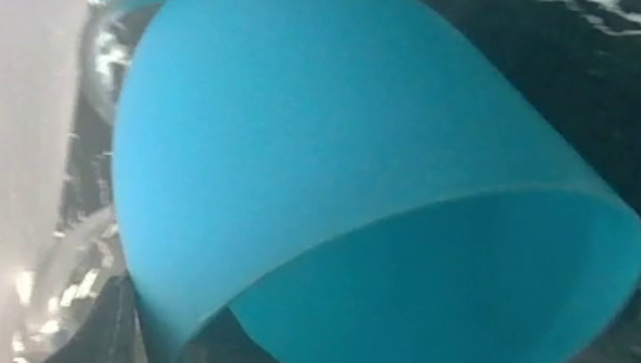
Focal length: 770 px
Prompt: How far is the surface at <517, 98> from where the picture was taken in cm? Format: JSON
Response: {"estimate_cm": 14}

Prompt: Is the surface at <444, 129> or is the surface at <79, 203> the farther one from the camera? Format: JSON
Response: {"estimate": "surface at <79, 203>"}

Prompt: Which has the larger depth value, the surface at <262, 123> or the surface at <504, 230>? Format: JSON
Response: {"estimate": "surface at <504, 230>"}

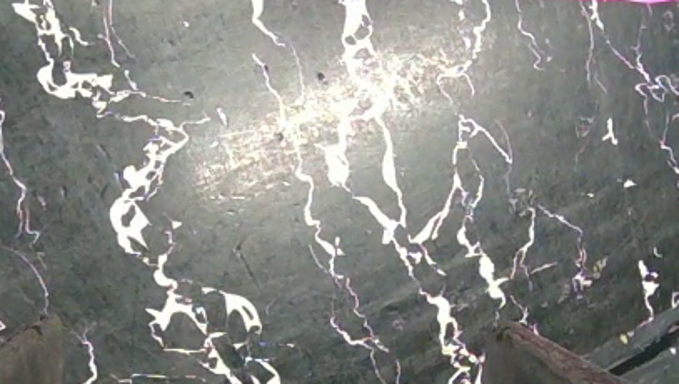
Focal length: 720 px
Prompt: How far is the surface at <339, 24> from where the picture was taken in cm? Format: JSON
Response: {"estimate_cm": 35}

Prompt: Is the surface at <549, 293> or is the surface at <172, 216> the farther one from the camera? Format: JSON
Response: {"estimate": "surface at <549, 293>"}

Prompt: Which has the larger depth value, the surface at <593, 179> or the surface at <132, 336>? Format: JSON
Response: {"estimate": "surface at <593, 179>"}

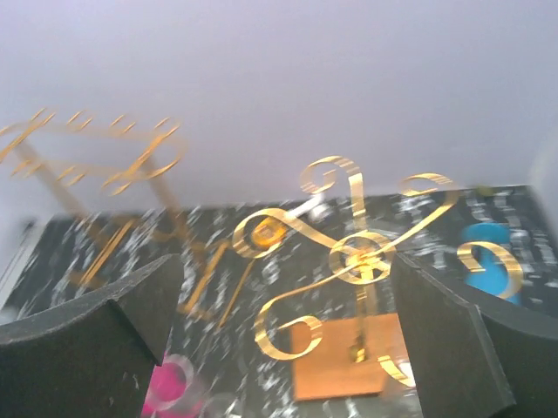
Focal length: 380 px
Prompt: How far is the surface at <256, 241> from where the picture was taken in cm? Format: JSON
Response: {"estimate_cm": 77}

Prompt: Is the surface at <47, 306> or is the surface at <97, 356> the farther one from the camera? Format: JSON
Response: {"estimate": "surface at <47, 306>"}

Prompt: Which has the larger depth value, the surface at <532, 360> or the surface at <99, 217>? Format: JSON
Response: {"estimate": "surface at <99, 217>"}

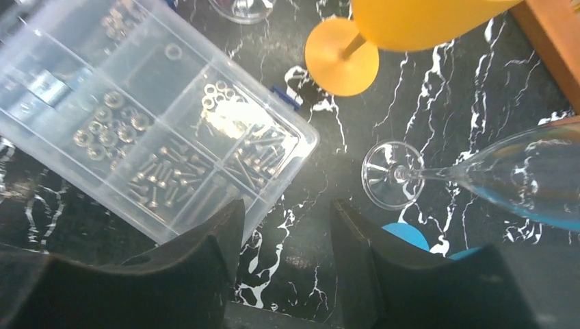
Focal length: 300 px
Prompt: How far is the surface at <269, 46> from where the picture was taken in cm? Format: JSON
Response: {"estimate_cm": 27}

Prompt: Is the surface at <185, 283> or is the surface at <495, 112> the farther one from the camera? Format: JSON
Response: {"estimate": "surface at <495, 112>"}

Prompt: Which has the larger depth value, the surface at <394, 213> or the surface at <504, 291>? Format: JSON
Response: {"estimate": "surface at <394, 213>"}

